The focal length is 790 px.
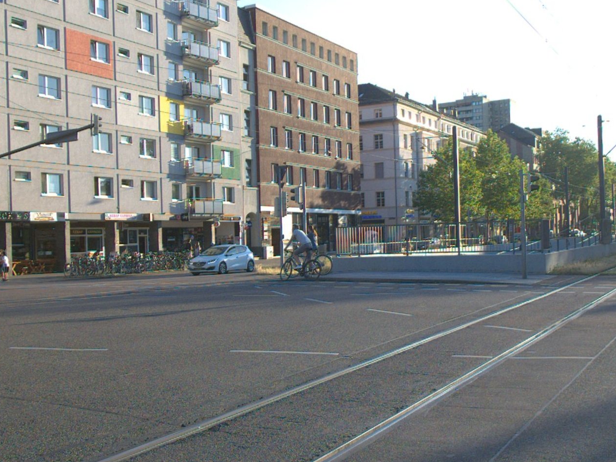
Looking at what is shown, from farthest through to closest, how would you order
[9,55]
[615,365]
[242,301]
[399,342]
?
[9,55] → [242,301] → [399,342] → [615,365]

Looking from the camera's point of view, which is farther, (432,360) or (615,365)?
(432,360)

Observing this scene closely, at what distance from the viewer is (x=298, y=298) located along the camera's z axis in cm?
1864

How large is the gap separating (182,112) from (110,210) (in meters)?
10.6

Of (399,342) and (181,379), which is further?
(399,342)

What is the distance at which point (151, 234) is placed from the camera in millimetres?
55912

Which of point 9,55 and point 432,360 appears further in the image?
point 9,55

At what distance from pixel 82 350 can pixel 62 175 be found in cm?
3911

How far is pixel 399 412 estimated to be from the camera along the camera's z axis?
6836 millimetres

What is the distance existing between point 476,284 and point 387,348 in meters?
11.8

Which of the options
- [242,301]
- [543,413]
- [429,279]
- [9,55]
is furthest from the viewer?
[9,55]

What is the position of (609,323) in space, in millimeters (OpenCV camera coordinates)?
(4821, 1405, 12655)

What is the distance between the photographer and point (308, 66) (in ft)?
248

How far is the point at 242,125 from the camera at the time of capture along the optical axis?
65.8 m

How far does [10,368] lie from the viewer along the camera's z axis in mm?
9363

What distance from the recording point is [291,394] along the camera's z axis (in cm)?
778

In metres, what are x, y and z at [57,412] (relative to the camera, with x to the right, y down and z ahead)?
(-2.25, 1.55, 7.03)

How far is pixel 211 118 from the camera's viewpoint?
61466 mm

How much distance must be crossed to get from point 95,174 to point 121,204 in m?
2.94

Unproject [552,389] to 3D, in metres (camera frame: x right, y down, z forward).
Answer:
(2.33, 1.44, 7.53)

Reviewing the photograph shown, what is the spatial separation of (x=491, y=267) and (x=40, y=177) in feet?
94.9

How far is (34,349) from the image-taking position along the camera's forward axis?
10.9 meters

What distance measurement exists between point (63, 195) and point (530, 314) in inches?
1518
